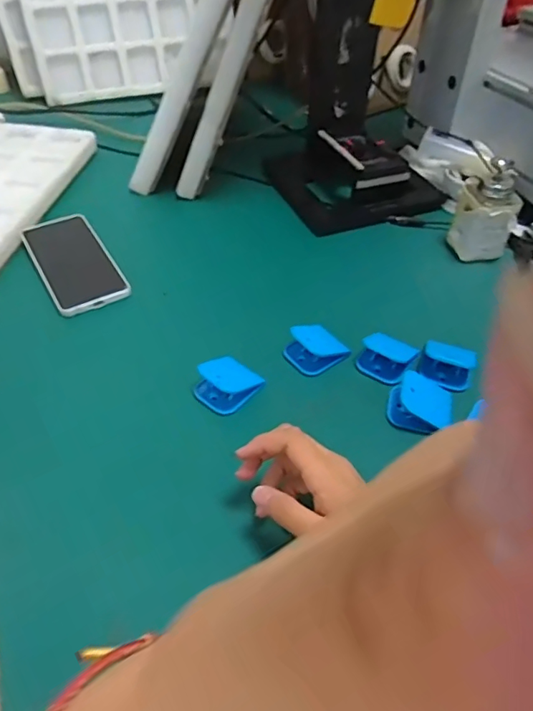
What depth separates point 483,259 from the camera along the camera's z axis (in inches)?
25.28

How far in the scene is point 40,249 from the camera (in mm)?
606

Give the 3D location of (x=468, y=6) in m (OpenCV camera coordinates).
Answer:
(0.245, -0.424, 0.625)

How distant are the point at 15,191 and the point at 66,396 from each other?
32.0cm

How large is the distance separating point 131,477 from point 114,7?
811 mm

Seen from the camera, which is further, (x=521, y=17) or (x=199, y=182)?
(x=521, y=17)

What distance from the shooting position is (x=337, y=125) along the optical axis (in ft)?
2.384

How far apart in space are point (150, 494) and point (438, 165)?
23.33 inches

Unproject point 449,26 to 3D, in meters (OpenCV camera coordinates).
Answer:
(0.237, -0.426, 0.666)

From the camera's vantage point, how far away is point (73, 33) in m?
0.867

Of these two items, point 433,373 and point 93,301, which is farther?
point 93,301

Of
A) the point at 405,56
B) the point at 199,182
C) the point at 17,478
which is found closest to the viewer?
the point at 17,478

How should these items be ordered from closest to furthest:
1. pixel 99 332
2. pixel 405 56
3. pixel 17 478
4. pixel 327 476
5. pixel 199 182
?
pixel 327 476 < pixel 17 478 < pixel 99 332 < pixel 199 182 < pixel 405 56

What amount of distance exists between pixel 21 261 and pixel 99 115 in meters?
0.437

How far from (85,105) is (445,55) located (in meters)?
0.605

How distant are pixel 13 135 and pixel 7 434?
52.3 centimetres

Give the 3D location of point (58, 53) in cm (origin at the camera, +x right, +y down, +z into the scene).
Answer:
(-35.5, -51.5, 87.5)

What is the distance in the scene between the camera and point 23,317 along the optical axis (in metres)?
0.536

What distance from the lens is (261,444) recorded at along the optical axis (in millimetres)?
361

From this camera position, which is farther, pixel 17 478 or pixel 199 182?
pixel 199 182

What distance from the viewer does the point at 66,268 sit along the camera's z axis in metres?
0.586

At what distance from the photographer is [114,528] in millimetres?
485

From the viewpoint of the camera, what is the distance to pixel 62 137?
0.758 meters
